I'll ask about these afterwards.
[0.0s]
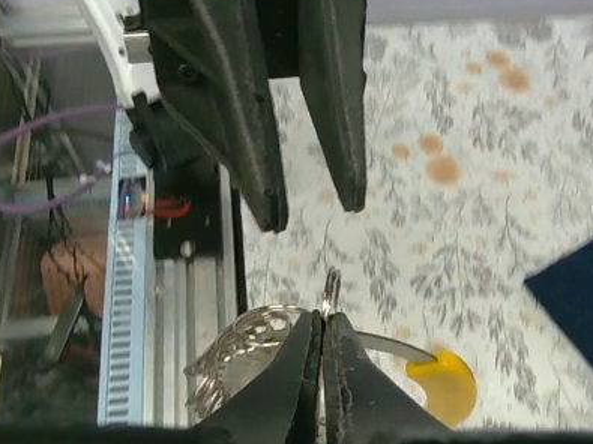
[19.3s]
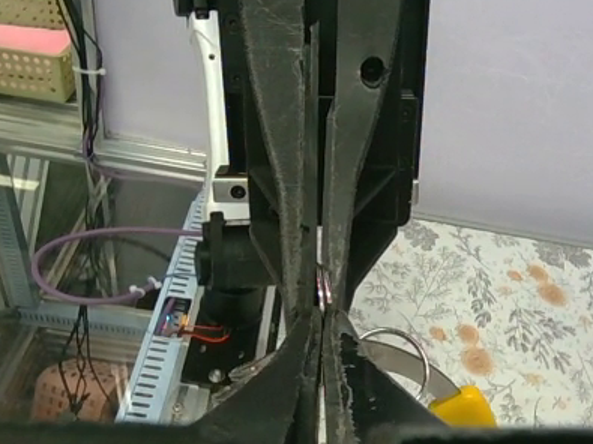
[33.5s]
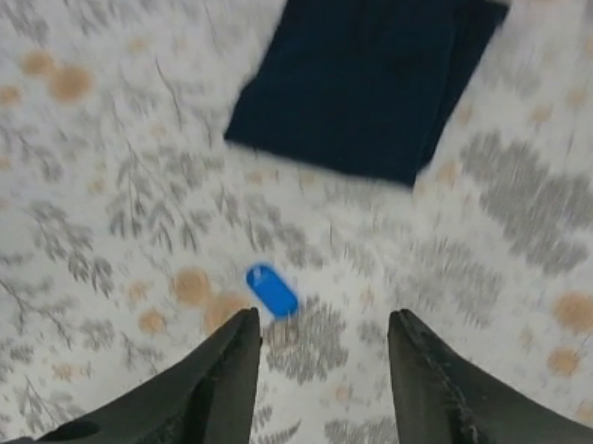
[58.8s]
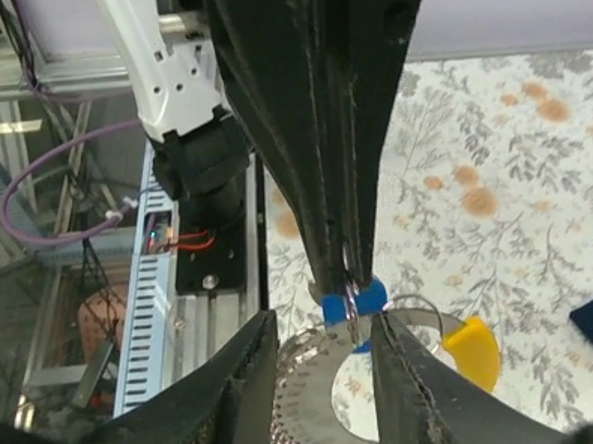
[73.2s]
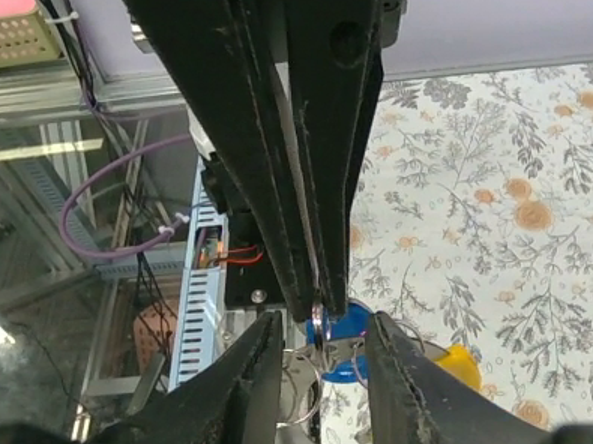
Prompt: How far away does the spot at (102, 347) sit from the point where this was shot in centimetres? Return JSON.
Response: {"answer_cm": 58.5}

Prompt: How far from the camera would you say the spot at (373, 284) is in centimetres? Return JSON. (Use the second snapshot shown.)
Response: {"answer_cm": 73.1}

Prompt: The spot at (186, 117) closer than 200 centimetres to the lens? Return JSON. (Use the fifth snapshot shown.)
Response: {"answer": true}

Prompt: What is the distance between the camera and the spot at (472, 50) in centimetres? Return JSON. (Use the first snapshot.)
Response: {"answer_cm": 76.8}

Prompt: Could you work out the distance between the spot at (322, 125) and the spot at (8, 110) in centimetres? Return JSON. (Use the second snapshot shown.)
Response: {"answer_cm": 85.7}

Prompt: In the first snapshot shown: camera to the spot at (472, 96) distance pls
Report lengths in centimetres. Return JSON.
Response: {"answer_cm": 72.5}

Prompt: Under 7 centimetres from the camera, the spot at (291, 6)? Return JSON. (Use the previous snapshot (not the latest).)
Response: {"answer": false}

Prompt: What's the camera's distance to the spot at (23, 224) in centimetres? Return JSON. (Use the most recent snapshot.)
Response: {"answer_cm": 70.9}

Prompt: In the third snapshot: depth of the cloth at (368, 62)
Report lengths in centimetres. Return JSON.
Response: {"answer_cm": 46.6}

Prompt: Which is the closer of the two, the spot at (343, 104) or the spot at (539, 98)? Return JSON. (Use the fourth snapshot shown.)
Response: {"answer": "spot at (343, 104)"}

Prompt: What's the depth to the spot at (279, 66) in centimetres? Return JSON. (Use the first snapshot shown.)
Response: {"answer_cm": 20.2}

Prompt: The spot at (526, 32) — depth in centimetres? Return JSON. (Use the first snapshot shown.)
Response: {"answer_cm": 78.8}

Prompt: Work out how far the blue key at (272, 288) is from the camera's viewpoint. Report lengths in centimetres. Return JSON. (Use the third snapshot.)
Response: {"answer_cm": 42.8}

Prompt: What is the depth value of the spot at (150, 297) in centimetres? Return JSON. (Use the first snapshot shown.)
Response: {"answer_cm": 58.7}

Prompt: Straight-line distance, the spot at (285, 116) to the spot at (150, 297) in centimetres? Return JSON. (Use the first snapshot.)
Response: {"answer_cm": 26.9}

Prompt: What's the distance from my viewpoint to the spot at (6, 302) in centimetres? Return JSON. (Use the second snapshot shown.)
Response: {"answer_cm": 80.6}

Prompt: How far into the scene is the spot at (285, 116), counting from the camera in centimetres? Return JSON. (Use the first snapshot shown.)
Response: {"answer_cm": 70.9}

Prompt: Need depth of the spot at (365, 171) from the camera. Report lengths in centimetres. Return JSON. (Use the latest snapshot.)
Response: {"answer_cm": 68.0}

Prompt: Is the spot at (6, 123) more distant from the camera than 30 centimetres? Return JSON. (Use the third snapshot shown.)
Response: {"answer": true}

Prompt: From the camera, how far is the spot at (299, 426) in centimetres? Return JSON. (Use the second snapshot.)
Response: {"answer_cm": 7.8}

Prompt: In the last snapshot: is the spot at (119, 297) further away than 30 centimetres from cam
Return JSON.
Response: {"answer": true}

